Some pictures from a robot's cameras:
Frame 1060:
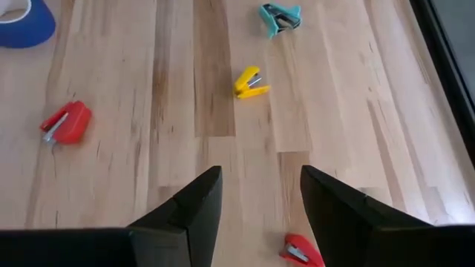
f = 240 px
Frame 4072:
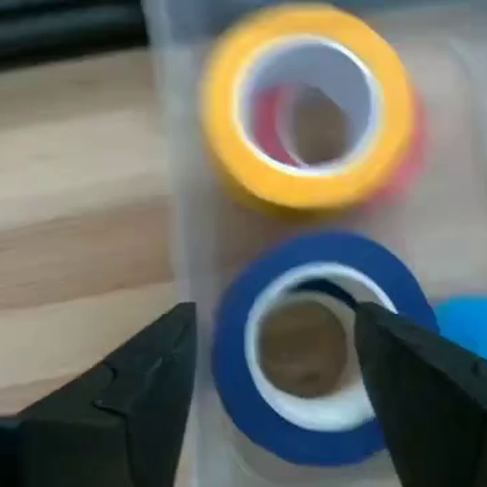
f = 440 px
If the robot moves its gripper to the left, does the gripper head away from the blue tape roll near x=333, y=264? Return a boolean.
True
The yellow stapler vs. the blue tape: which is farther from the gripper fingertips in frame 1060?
blue tape
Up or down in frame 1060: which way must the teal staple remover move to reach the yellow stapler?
down
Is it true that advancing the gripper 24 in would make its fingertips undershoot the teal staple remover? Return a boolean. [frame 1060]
False
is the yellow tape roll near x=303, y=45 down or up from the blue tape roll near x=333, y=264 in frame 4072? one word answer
up
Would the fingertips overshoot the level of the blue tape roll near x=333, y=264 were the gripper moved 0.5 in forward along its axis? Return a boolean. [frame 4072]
False
